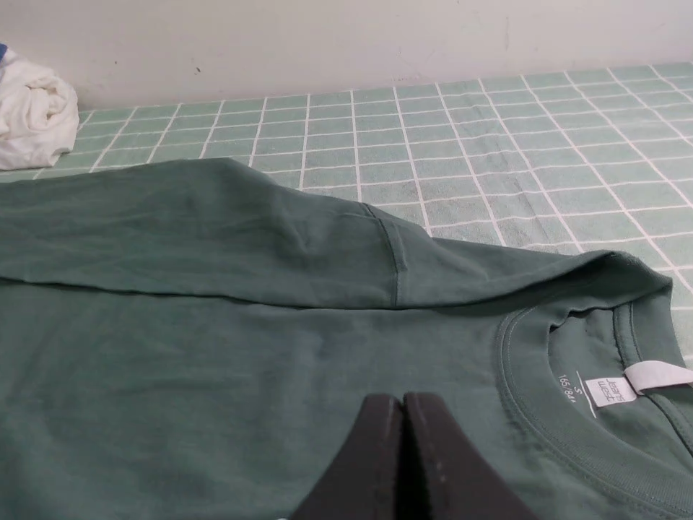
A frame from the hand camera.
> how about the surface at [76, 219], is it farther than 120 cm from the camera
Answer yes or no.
No.
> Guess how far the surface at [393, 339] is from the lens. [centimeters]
36.8 cm.
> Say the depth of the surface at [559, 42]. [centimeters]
72.6 cm.
